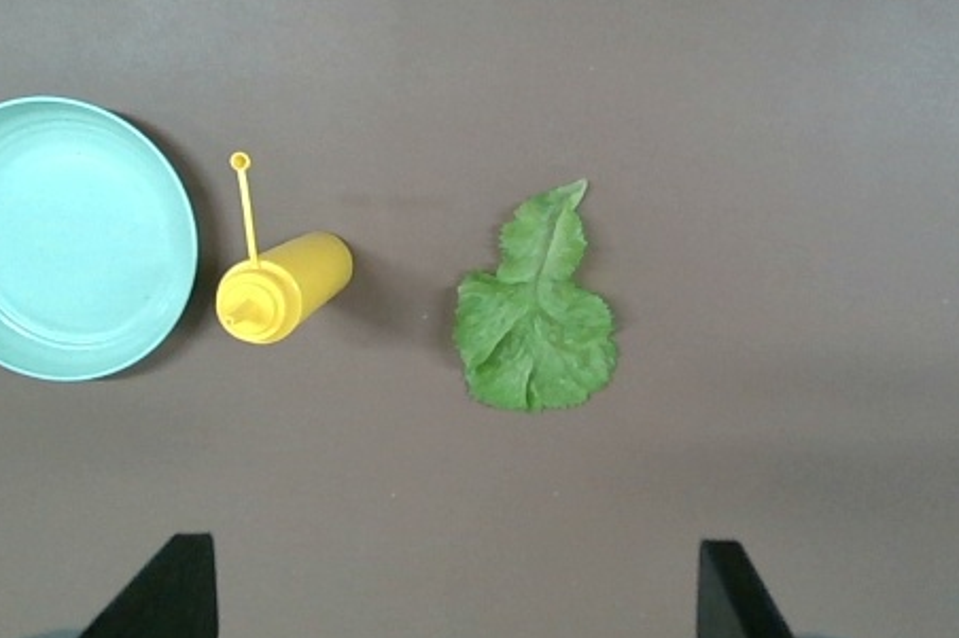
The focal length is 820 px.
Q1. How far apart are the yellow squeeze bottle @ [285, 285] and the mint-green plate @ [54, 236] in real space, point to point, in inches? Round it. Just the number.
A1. 10

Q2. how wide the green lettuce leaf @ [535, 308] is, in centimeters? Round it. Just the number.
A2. 10

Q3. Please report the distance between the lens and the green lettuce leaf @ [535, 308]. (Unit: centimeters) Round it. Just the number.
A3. 58

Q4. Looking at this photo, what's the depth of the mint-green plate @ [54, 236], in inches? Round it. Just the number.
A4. 23

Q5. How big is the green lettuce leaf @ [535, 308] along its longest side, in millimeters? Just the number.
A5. 142

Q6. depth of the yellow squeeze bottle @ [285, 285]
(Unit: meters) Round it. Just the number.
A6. 0.45

